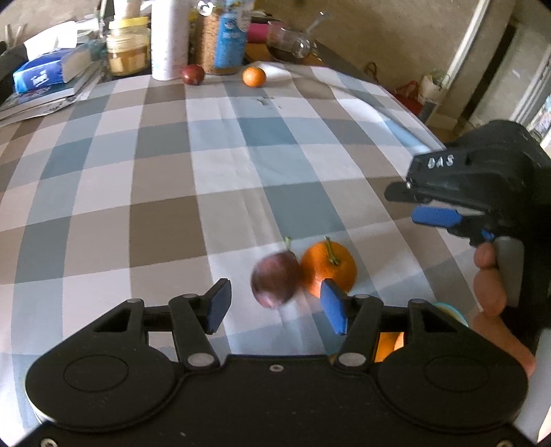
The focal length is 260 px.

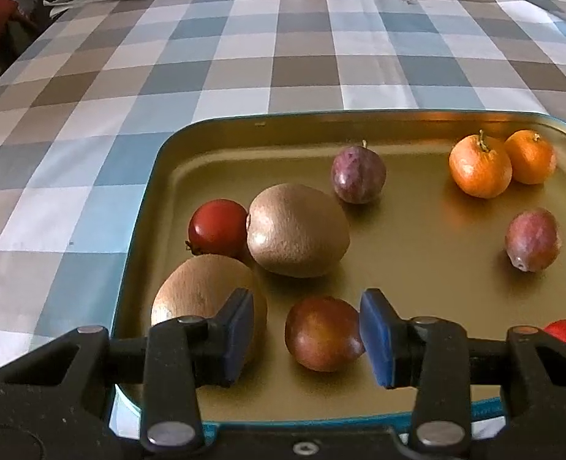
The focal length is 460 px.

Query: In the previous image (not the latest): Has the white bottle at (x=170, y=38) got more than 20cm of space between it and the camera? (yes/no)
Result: yes
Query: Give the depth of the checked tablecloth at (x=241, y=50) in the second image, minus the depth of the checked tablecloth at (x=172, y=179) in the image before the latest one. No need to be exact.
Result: 22cm
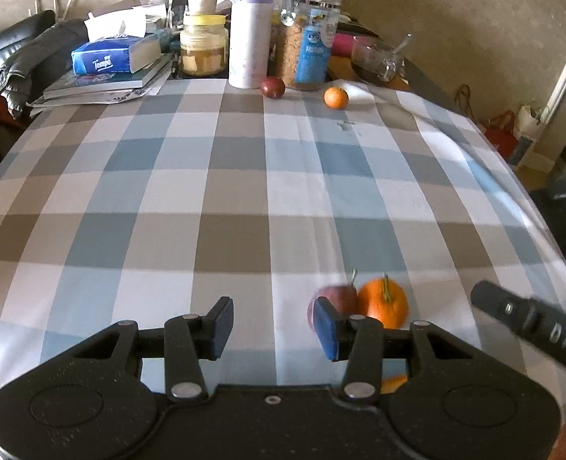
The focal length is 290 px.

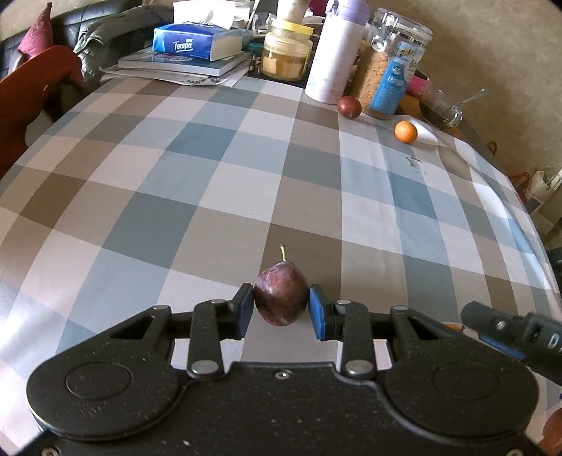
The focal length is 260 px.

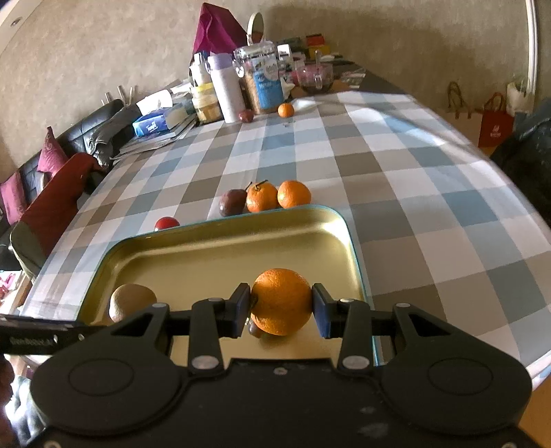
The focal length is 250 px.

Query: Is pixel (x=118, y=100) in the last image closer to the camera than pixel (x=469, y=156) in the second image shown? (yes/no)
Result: no
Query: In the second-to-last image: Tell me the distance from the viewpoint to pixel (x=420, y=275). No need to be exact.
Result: 22cm
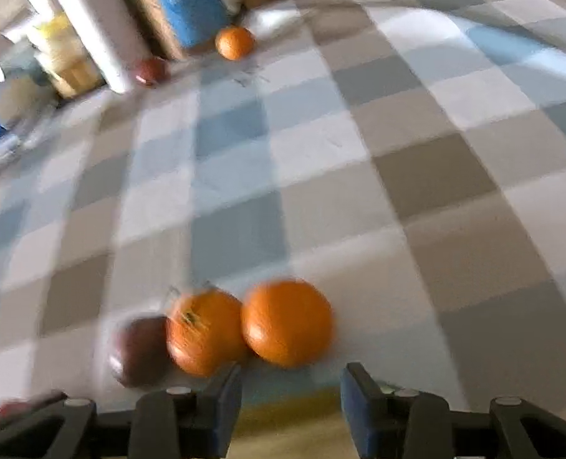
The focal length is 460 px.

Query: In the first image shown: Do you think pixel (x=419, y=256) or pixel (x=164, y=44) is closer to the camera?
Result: pixel (x=419, y=256)
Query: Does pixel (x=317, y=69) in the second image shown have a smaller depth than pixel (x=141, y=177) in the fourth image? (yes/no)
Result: no
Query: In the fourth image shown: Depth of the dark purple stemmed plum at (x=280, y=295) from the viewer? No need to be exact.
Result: 13cm
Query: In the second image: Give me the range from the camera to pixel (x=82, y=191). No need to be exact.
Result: 31cm
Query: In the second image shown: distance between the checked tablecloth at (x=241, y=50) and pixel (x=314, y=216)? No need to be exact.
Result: 29cm
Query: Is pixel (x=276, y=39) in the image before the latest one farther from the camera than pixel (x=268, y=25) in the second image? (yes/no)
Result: yes
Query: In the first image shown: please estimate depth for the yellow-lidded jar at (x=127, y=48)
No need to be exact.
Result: 31cm
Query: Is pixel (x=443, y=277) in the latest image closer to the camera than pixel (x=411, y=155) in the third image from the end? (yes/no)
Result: yes
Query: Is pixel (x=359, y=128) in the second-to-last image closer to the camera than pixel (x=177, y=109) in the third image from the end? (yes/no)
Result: no
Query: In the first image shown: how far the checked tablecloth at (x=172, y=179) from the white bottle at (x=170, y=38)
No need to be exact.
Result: 26cm
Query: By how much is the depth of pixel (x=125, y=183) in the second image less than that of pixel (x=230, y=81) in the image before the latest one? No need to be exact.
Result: 24cm
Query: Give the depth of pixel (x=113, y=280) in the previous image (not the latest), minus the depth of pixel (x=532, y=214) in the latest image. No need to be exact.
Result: 6cm
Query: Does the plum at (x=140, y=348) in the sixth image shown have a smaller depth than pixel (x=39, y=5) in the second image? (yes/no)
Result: yes
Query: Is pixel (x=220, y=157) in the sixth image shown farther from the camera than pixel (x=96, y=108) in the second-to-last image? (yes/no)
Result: no
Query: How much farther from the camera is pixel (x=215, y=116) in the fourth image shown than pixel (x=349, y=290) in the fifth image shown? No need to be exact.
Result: 8cm
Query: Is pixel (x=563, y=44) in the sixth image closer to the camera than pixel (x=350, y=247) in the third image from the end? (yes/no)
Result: no
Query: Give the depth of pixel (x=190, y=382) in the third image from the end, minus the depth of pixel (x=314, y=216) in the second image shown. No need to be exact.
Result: -17cm
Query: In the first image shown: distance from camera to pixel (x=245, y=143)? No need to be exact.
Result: 28cm
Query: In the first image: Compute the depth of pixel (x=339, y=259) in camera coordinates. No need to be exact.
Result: 17cm
